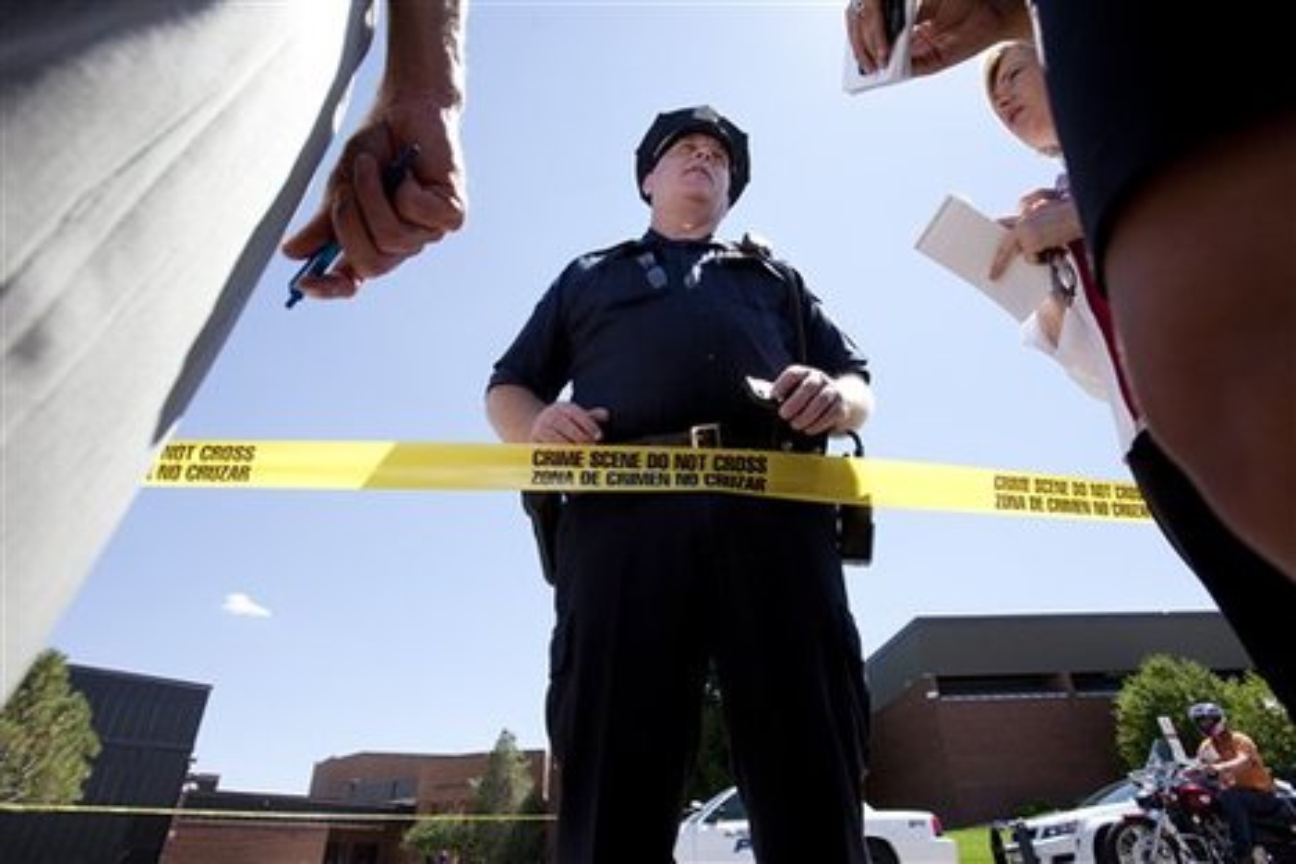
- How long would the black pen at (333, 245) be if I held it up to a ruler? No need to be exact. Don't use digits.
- thirteen centimetres
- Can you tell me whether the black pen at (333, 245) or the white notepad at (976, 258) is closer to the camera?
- the black pen
